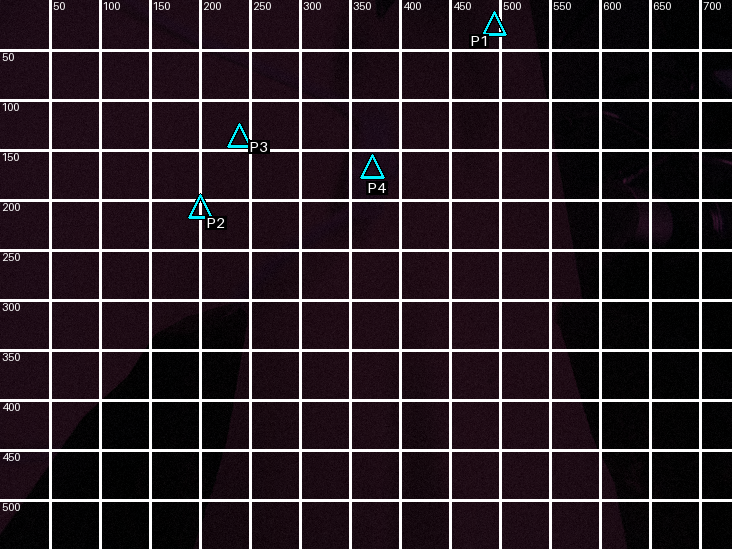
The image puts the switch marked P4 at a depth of 18cm.
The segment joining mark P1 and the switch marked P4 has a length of 20cm.
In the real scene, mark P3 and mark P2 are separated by 5cm, point to point.
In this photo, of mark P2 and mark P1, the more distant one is mark P1.
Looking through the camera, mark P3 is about 22cm away.
